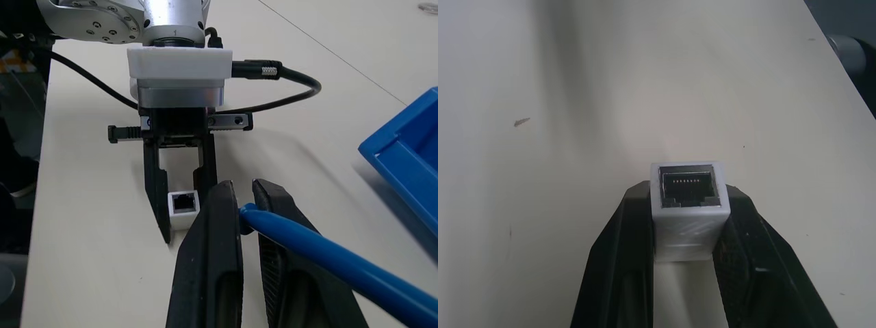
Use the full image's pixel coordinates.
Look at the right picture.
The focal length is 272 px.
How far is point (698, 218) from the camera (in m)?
0.071
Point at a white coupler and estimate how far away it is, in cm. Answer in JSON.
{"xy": [686, 212], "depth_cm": 7.0}
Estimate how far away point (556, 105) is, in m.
0.126
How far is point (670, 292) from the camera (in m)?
0.088
